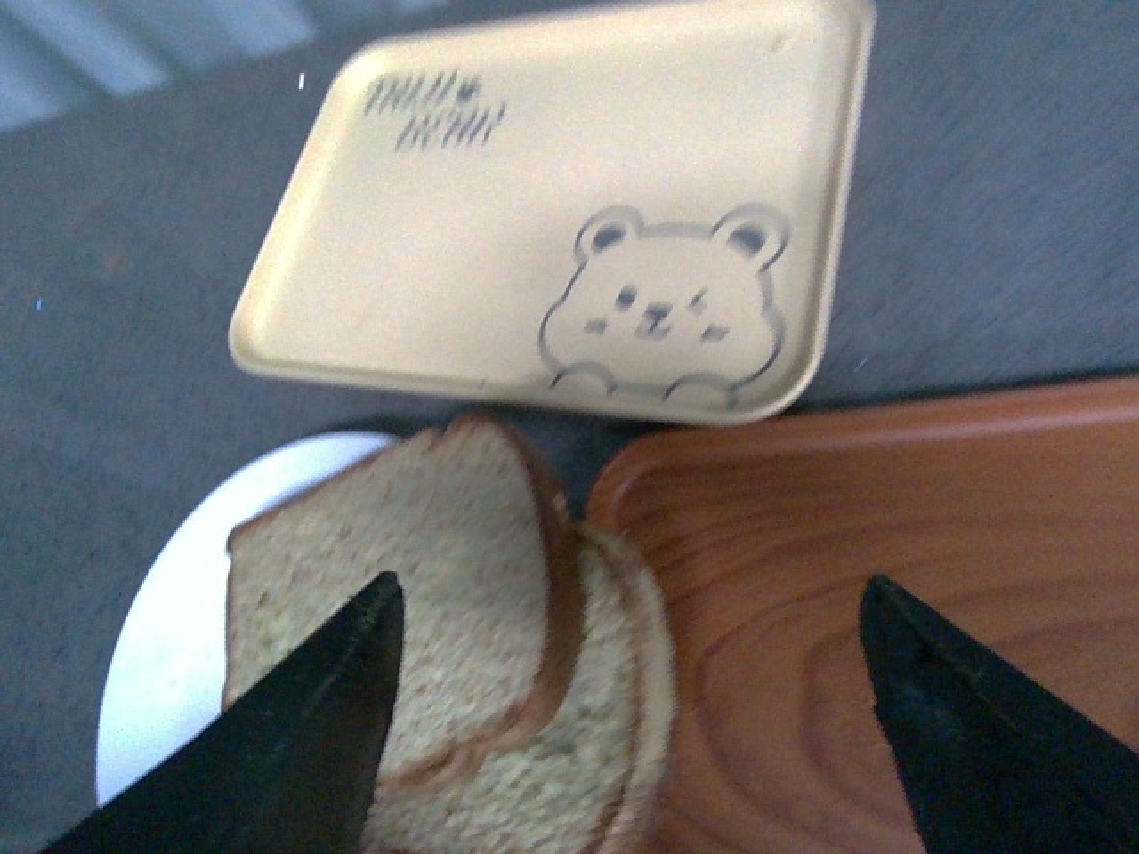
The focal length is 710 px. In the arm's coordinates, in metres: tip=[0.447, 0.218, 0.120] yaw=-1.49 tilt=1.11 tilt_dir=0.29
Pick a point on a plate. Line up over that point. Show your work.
Plate: pixel (168, 662)
Where the gripper would land: (780, 743)
Error right in the picture ≈ -0.254 m
Error up in the picture ≈ 0.039 m
Picture right, in the arm's axes = (cos(yaw), sin(yaw)) = (cos(-1.49), sin(-1.49)) = (0.081, -0.997)
Picture up, in the arm's axes = (-sin(yaw), cos(yaw)) = (0.997, 0.081)
Move = error right × picture right + error up × picture up = -0.254 × (0.081, -0.997) + 0.039 × (0.997, 0.081) = (0.018, 0.256) m
Target = tip + move = (0.447, 0.218) + (0.018, 0.256) = (0.465, 0.474) m
Length of the move = √(0.018² + 0.256²) = 0.257 m
Already lined up (within 0.02 m)? 0.257 ≥ 0.02, so no
